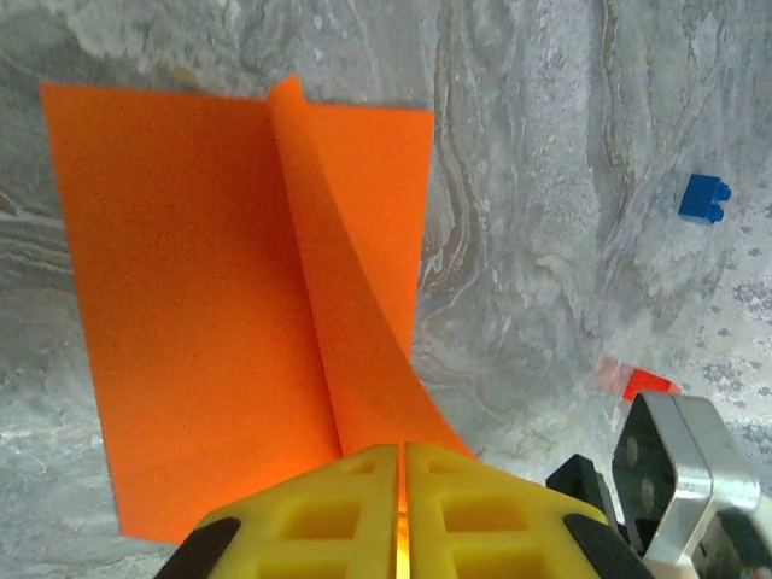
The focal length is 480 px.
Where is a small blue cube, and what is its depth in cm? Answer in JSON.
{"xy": [708, 192], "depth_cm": 35.1}
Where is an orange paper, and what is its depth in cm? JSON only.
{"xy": [245, 232], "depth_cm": 11.1}
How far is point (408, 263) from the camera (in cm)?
15.8
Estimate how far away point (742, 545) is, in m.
0.125
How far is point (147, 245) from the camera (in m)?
0.098
